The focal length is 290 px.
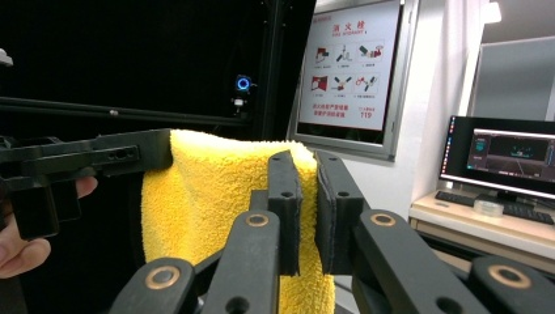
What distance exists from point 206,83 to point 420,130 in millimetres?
999

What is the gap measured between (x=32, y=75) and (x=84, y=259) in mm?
779

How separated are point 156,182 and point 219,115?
1.285 m

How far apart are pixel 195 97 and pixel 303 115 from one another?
0.626 meters

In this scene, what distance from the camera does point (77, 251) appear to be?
118.4 centimetres

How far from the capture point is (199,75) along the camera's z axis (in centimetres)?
129.8

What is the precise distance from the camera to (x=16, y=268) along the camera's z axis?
0.525 ft

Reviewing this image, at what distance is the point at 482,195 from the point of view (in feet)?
4.968

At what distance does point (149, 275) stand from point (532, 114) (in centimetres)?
200.9

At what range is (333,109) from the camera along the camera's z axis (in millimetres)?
1518

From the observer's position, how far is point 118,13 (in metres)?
1.005

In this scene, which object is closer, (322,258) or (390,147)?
(322,258)

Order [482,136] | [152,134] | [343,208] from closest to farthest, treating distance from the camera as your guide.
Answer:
[343,208] → [152,134] → [482,136]

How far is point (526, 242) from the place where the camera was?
1.014 metres

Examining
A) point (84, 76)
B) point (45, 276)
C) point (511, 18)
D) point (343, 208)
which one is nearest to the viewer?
point (343, 208)

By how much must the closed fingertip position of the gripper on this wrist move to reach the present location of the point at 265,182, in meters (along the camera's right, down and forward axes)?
(-0.014, 0.004, 0.001)

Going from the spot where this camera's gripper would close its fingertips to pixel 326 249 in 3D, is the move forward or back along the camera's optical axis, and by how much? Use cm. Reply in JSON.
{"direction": "back", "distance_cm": 2.8}

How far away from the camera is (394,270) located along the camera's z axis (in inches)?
2.12

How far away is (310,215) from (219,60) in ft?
4.509

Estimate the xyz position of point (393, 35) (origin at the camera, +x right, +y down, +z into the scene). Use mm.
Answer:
(533, -553, 1296)

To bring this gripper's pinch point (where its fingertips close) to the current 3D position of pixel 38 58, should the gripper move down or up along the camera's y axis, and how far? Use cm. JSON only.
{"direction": "up", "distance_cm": 31.0}

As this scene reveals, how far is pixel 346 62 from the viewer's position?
4.774 feet

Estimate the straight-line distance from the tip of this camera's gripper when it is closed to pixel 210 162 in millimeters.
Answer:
49

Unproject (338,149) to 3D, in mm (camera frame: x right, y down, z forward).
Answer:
(328, -37, 1522)

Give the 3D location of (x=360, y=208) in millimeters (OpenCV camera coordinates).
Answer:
(23, 15, 79)

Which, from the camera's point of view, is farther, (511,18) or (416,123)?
(511,18)

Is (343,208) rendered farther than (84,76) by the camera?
No
